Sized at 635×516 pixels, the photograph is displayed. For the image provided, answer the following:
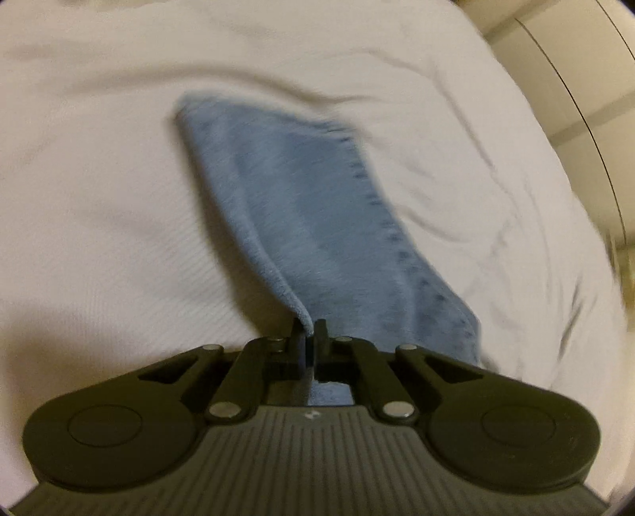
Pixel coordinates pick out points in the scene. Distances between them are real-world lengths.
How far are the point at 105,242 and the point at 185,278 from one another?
1.60 inches

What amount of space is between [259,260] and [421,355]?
8.2 cm

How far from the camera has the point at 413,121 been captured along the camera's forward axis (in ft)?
0.772

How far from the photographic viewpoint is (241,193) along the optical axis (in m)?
0.138

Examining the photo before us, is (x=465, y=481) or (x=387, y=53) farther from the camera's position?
(x=387, y=53)

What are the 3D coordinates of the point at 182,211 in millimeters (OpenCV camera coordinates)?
(-61, -20, 125)

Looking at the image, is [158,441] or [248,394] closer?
[158,441]

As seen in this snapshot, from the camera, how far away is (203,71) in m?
0.144

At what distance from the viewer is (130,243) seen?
0.111 m

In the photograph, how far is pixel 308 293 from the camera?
5.74 inches

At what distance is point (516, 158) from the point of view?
0.358 metres

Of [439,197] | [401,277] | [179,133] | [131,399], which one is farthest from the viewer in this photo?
[439,197]

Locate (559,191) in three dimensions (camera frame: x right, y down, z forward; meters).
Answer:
(0.536, -0.141, 0.477)

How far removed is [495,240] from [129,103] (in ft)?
1.051

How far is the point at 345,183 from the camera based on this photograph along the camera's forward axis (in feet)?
0.564

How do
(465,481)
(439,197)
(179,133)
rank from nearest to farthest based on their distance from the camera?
(465,481), (179,133), (439,197)

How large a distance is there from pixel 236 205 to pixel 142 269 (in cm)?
5.3

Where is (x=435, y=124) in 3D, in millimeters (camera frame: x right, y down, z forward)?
(116, -128, 253)

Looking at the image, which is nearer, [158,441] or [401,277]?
[158,441]

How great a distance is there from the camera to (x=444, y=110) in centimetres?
27.2

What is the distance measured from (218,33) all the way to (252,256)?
16.4cm

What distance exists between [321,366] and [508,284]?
25.4 cm

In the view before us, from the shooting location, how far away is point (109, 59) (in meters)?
0.110
